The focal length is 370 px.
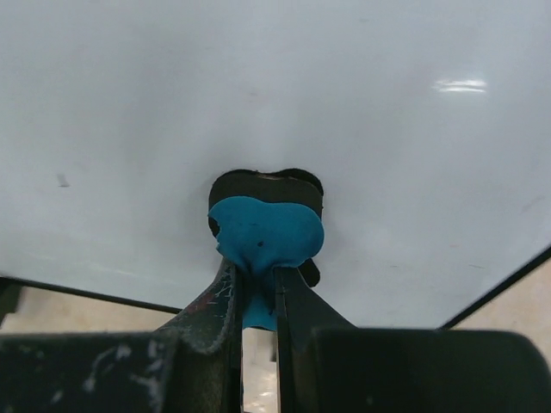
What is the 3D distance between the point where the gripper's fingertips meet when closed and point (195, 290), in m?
0.048

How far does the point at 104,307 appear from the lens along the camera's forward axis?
21.6 cm

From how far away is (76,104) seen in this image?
10.7 cm

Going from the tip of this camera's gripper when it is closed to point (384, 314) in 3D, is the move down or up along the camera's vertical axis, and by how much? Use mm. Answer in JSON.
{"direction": "down", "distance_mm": 30}

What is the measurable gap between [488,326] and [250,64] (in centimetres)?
26.9

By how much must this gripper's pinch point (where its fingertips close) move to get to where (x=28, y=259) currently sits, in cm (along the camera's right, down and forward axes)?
(-11.0, 0.3, 2.1)

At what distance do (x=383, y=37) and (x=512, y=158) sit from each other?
0.181ft

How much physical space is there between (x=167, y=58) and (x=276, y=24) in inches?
1.15

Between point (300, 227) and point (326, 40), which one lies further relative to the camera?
point (300, 227)

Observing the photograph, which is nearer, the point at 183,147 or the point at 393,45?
the point at 393,45

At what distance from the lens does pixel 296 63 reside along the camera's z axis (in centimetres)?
9.3

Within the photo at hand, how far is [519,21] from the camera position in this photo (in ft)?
0.266

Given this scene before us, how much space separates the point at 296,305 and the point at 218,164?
5.1cm

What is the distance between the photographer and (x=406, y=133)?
104 mm

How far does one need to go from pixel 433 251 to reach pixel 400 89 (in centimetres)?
7.0

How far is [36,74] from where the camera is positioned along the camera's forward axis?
3.95 inches

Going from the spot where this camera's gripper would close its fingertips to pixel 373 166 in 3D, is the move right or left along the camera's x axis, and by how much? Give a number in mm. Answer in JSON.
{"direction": "right", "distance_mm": 33}

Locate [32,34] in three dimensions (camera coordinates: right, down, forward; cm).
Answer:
(-6.1, -4.3, 9.3)

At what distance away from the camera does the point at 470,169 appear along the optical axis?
11.2 centimetres

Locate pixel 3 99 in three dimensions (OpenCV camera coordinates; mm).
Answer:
(-79, -31, 107)

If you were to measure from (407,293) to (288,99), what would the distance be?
106 mm

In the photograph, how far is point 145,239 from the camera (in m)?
0.150

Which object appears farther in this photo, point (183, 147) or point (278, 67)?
point (183, 147)

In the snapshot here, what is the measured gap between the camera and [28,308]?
0.208 meters

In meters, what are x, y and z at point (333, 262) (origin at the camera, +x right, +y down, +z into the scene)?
(0.023, 0.023, 0.149)
